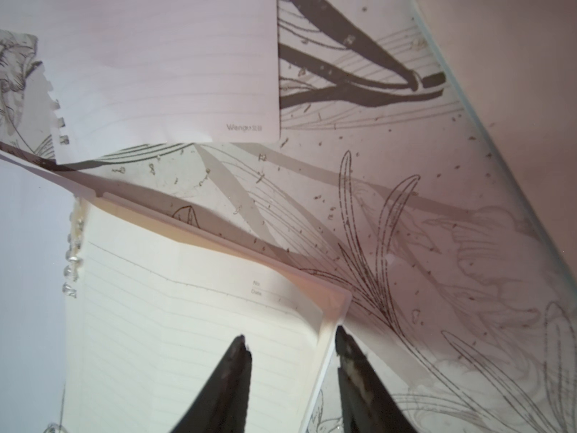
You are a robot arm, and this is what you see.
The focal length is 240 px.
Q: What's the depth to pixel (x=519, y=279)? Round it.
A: ~10 centimeters
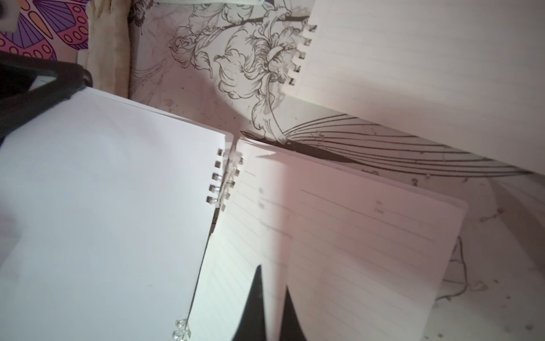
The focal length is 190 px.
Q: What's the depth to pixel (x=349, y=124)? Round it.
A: ~13 centimeters
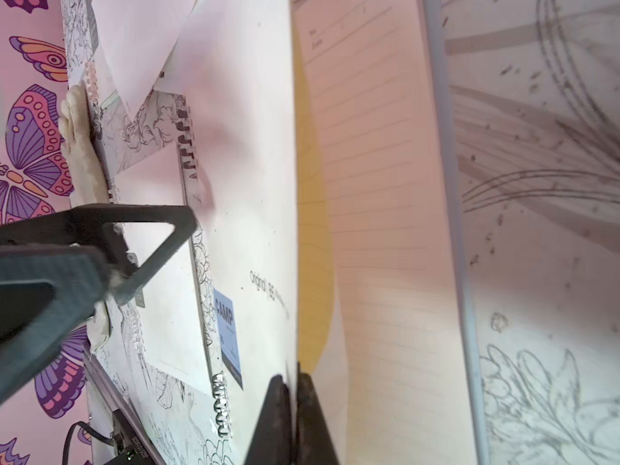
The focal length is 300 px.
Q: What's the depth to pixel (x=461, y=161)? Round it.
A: ~12 centimeters
